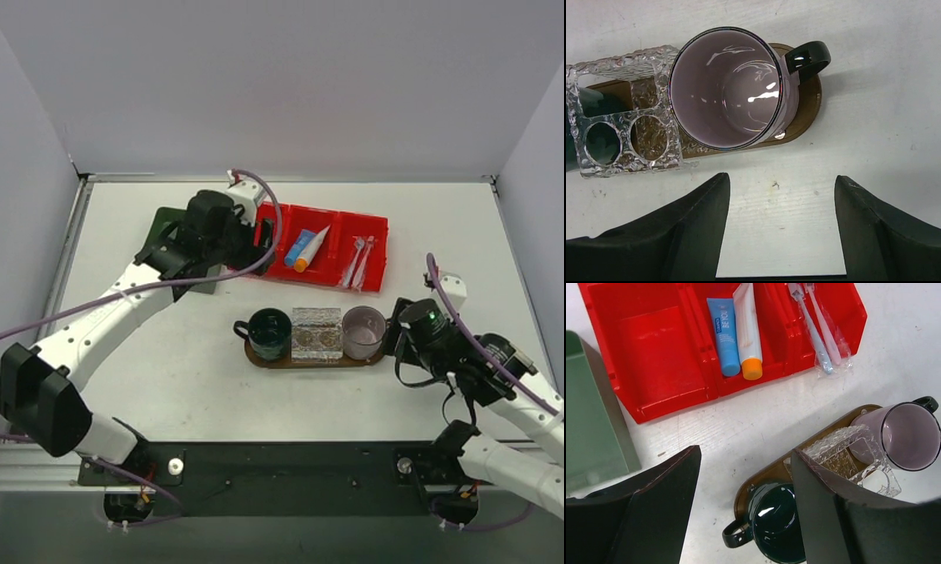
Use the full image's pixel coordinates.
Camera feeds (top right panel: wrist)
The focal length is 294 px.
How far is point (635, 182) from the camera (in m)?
0.362
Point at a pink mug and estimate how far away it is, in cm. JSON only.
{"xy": [728, 86], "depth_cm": 28.3}
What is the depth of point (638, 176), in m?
0.360
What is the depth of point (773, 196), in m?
0.325
